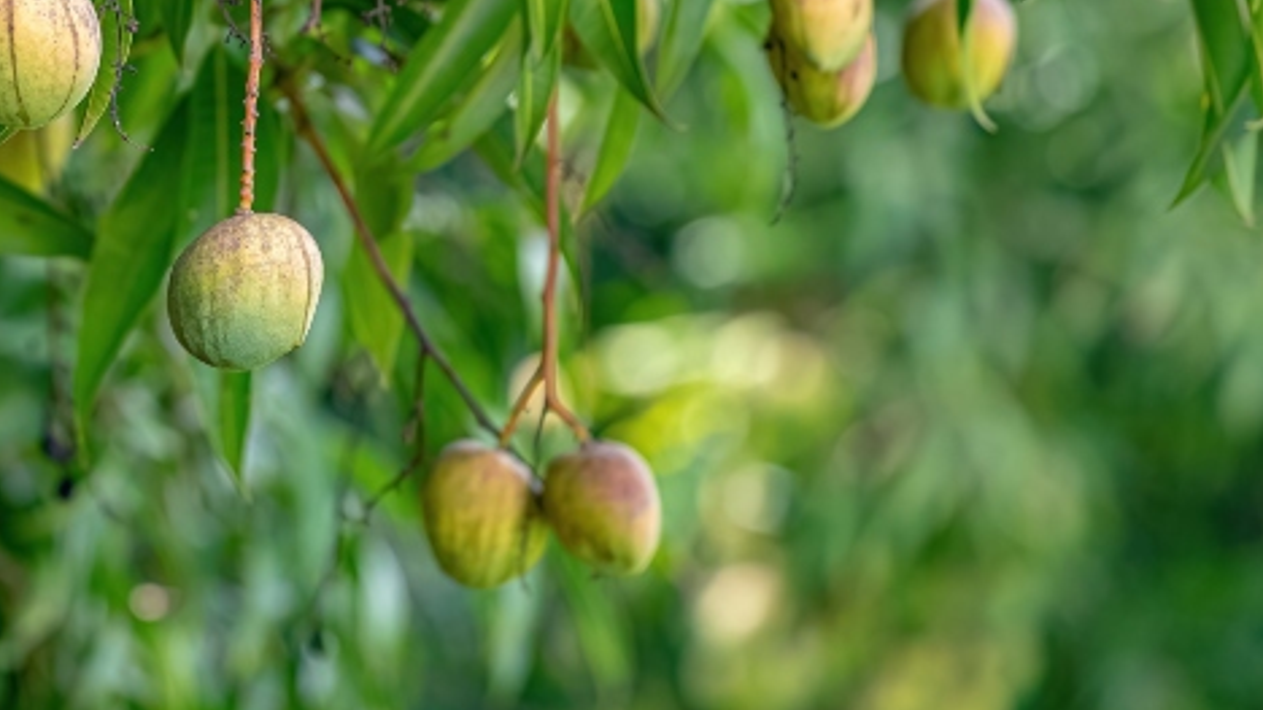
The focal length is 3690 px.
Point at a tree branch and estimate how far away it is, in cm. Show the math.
Pixel: (384, 268)
Endpoints: (287, 87), (500, 438)
Apparent span = √((500 − 287)² + (438 − 87)²) = 411 px
Physical span ≈ 20.9 cm
Depth = focal length × physical span / apparent span = 3690 × 20.9 / 411 = 187.6 cm
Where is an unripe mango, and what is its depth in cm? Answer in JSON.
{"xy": [17, 39], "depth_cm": 143.0}
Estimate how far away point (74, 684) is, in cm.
262.3
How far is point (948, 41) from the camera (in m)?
2.01
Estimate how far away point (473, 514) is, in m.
1.83
